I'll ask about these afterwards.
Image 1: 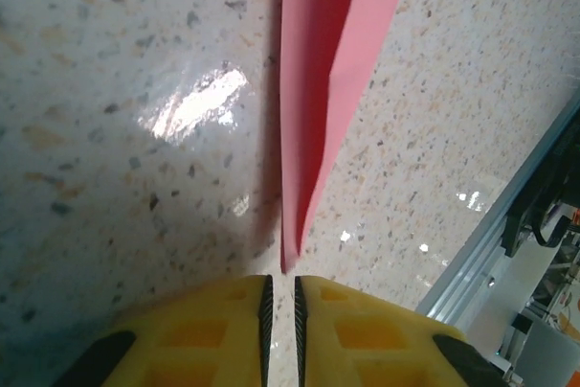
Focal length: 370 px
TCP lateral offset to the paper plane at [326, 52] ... Right: 0.3 inches
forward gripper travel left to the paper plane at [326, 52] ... 0.4 inches
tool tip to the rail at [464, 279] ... 9.0 inches
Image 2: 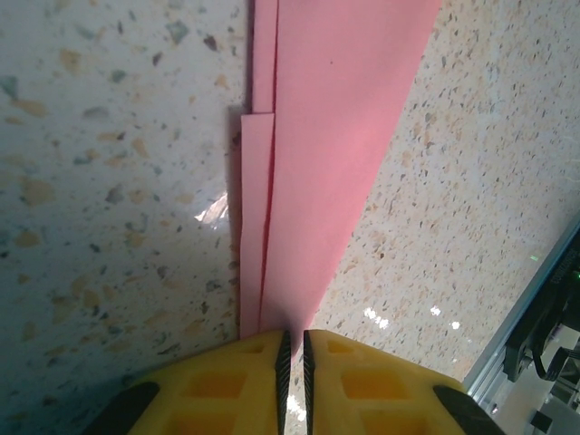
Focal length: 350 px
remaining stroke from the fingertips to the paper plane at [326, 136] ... 0.4 inches
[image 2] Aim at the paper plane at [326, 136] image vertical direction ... Up
